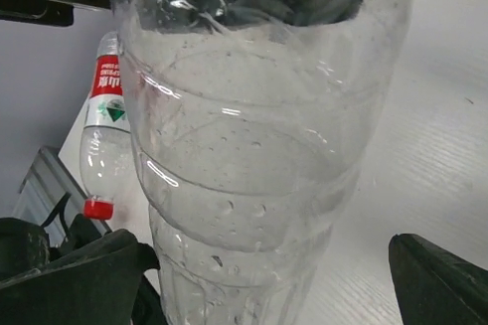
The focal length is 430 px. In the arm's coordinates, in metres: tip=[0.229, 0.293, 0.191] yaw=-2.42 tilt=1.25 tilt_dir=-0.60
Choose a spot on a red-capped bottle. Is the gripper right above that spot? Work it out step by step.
Red-capped bottle: pixel (106, 161)
Spot straight below the gripper: (429, 279)
Gap right in the image ≈ -0.341 m
Gap up in the image ≈ 0.147 m
Image right, in the arm's axes = (cos(yaw), sin(yaw)) = (cos(-2.42), sin(-2.42)) = (-0.751, -0.661)
Image up, in the arm's axes = (-sin(yaw), cos(yaw)) = (0.661, -0.751)
Move = gap right × image right + gap up × image up = -0.341 × (-0.751, -0.661) + 0.147 × (0.661, -0.751) = (0.353, 0.115) m
Target = tip + move = (0.229, 0.293) + (0.353, 0.115) = (0.582, 0.408) m
Distance to move = √(0.353² + 0.115²) = 0.371 m
Lined up (within 0.02 m)? 0.371 ≥ 0.02, so no
